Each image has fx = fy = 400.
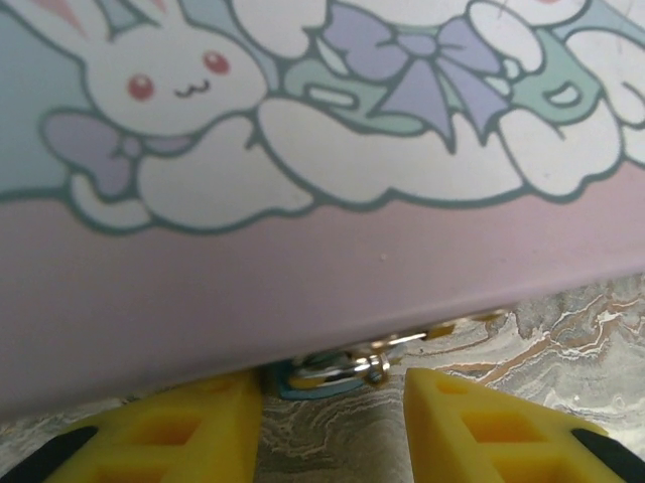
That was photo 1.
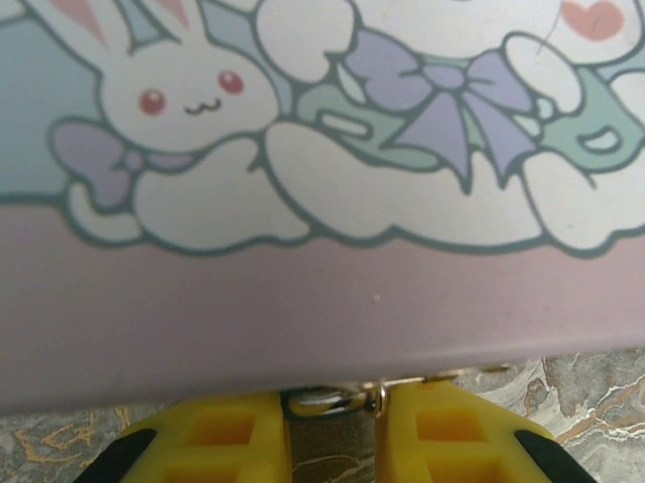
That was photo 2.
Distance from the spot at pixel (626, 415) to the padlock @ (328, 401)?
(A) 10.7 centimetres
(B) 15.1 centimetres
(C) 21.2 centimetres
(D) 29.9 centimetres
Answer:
A
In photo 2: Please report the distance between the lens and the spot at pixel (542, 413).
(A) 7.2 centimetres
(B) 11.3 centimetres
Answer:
B
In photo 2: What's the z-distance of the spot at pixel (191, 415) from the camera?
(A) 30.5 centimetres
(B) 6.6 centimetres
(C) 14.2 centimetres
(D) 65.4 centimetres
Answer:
B
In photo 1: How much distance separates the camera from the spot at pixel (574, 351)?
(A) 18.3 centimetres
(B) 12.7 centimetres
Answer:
B
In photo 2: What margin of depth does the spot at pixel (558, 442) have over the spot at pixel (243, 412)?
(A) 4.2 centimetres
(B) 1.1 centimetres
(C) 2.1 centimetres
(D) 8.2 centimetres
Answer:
A
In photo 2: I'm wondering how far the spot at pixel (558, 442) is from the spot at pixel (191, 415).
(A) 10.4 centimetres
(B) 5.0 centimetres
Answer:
A
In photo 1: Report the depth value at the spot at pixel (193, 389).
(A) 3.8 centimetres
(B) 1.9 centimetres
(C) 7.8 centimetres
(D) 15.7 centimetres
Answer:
C
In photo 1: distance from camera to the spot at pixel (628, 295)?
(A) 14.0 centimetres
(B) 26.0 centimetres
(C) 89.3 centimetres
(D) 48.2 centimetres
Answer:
A
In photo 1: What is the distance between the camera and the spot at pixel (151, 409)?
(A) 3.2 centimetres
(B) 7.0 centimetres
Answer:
B
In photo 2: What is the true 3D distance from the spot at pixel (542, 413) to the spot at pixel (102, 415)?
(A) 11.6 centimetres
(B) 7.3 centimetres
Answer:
A
